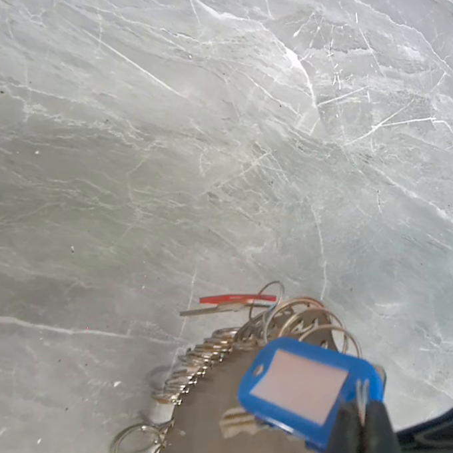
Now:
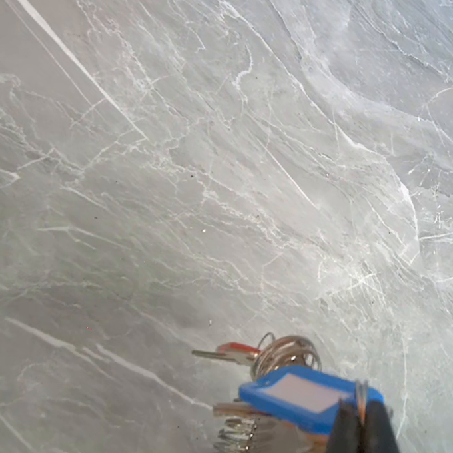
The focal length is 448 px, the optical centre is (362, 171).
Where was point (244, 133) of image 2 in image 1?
[63, 27]
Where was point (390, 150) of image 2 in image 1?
[266, 13]
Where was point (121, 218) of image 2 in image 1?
out of view
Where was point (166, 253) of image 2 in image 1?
out of view
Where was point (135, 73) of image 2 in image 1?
out of view
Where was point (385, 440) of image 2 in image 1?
on the gripper
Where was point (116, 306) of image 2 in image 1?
out of view
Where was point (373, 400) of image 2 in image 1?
on the gripper
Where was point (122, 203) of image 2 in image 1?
out of view
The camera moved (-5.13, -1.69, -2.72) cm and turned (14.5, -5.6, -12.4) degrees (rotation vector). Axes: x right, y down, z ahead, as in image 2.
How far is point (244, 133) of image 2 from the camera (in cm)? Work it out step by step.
Match in image 1: (63, 27)
Lens distortion: small, but non-square pixels can throw off triangulation
Depth ≈ 33.0 cm
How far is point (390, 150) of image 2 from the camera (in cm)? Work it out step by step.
Match in image 1: (266, 13)
Lens distortion: small, but non-square pixels can throw off triangulation
Depth ≈ 43.0 cm
